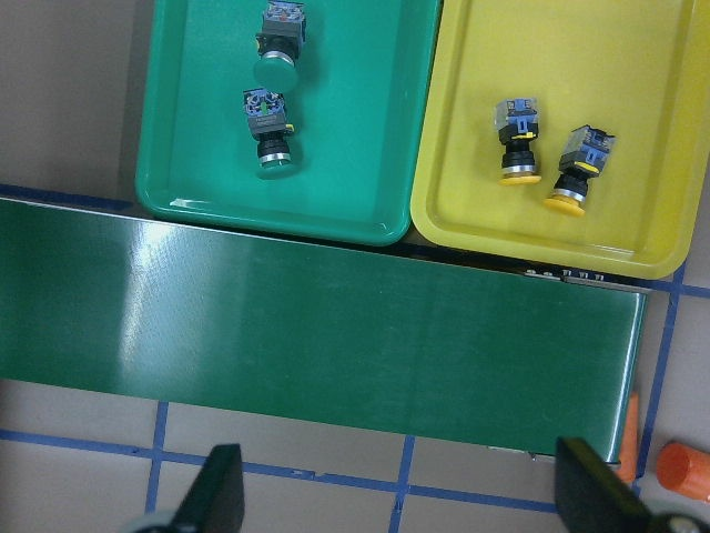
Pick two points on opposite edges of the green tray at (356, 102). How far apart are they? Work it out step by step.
Actual size ≈ 25.1 cm
Edges: (145, 93), (421, 125)
Size in pixels = sqrt((421 - 145)^2 + (125 - 93)^2) = 278 px
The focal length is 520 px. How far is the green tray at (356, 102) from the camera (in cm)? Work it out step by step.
Depth = focal length * actual size / size in pixels = 520 * 25.1 / 278 = 46.9 cm
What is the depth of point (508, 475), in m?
0.522
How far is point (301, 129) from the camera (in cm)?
49.3
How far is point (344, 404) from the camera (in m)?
0.442
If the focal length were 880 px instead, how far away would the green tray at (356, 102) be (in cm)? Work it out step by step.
Depth = focal length * actual size / size in pixels = 880 * 25.1 / 278 = 79.5 cm
